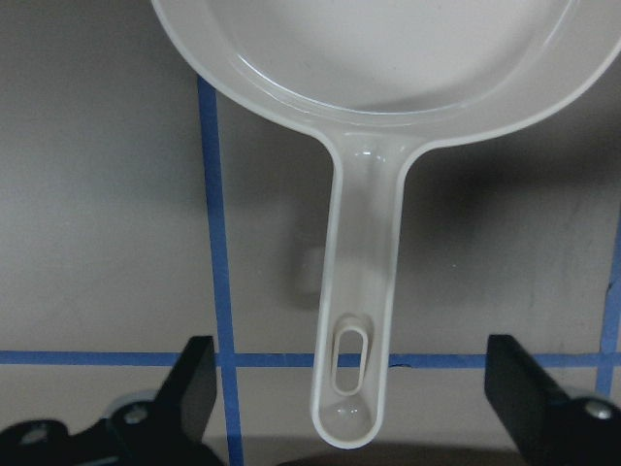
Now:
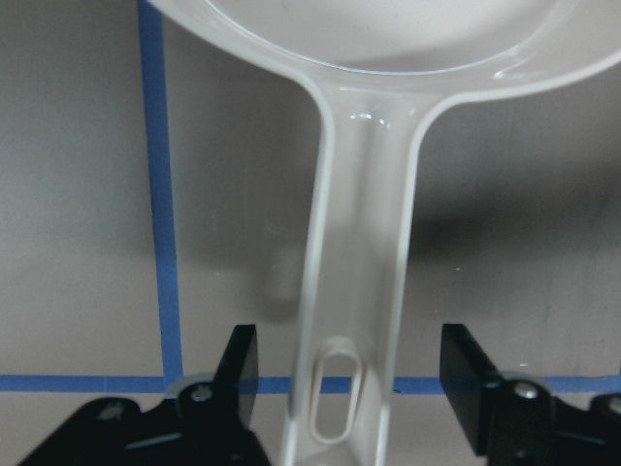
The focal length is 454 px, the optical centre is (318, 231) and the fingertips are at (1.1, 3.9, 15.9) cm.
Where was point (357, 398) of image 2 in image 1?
[365, 362]
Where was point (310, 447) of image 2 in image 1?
[332, 397]
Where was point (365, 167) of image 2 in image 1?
[367, 191]
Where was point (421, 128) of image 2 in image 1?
[407, 164]
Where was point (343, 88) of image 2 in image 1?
[347, 134]
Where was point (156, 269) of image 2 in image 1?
[212, 269]
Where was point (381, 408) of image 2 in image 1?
[381, 367]
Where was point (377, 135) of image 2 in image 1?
[375, 167]
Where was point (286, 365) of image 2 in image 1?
[313, 342]
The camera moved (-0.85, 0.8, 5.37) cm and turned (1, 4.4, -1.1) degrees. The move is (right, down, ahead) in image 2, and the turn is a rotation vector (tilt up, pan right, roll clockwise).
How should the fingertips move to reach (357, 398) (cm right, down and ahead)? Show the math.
Match in image 1: (365, 362)
Lens distortion: small
With the camera's turn undone = (365, 362) rotated by (-1, -4.4, 1.1) degrees = (328, 371)
Shift in x = 328 - 357 = -29 px
Pixels from centre = 328 - 318 = 10 px
Depth = (focal length * move right - pixels from centre * move ahead) / shift = (454 * (-0.85) - 10 * 5.37) / (-29) = (-385.9 - 53.7) / (-29) = -439.6 / (-29) = 15.2 cm
Right of the camera = (x - centre x) * depth / focal length = (357 - 318) * 15.2 / 454 = 1.3 cm
Down from the camera = (y - centre y) * depth / focal length = (398 - 231) * 15.2 / 454 = 5.6 cm
From the fingertips = (right, down, depth) - fingertips = (1.3, 5.6, 15.2) - (1.1, 3.9, 15.9) = (0.2, 1.7, -0.7) cm
If I closed now, would that point be between the fingertips? maybe
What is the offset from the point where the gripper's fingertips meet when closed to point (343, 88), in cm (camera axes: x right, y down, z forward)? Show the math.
Match in image 1: (347, 134)
Lens distortion: small
With the camera's turn undone = (347, 134) rotated by (-1, -4.4, 1.1) degrees = (314, 143)
Shift in y = 143 - 88 = 55 px
Pixels from centre = 143 - 231 = -88 px
Depth = (focal length * move down - pixels from centre * move ahead) / shift = (454 * 0.8 - (-88) * 5.37) / 55 = (363.2 - (-472.56)) / 55 = 835.76 / 55 = 15.2 cm
Right of the camera = (x - centre x) * depth / focal length = (343 - 318) * 15.2 / 454 = 0.8 cm
Down from the camera = (y - centre y) * depth / focal length = (88 - 231) * 15.2 / 454 = -4.8 cm
From the fingertips = (right, down, depth) - fingertips = (0.8, -4.8, 15.2) - (1.1, 3.9, 15.9) = (-0.3, -8.7, -0.7) cm
If I closed now, would that point be between the fingertips? no
